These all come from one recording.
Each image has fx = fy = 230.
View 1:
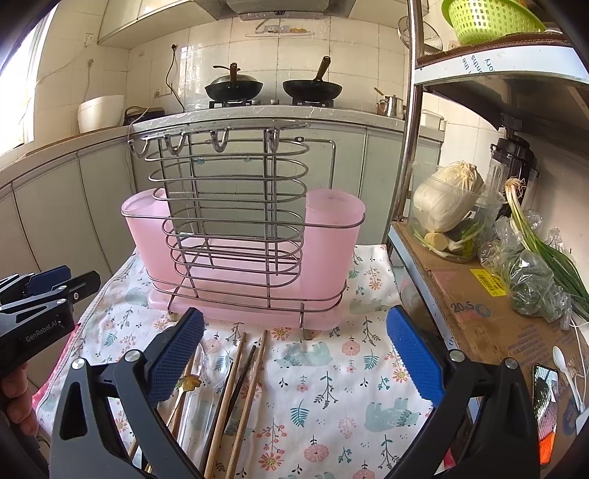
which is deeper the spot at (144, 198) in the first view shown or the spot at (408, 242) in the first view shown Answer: The spot at (408, 242) in the first view shown is further away.
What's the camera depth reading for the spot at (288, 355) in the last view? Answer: The depth is 24.7 centimeters.
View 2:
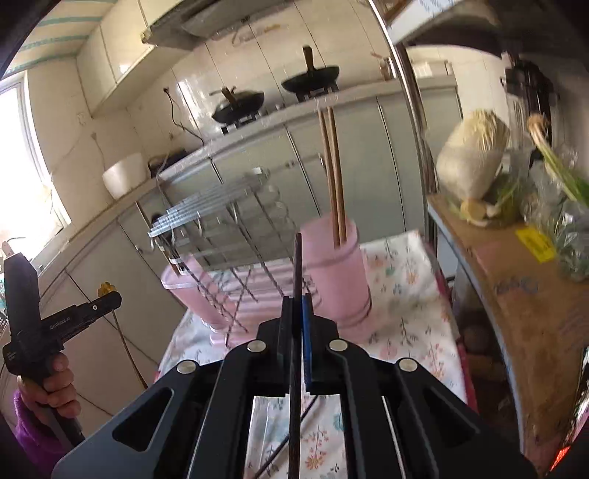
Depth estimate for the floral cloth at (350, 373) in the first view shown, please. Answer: 22.3 centimeters.
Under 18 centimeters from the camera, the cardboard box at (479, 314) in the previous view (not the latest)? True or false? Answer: False.
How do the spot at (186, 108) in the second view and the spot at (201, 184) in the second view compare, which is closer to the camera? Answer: That's the spot at (201, 184) in the second view.
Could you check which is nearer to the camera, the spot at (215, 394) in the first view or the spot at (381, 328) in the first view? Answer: The spot at (215, 394) in the first view, it seems.
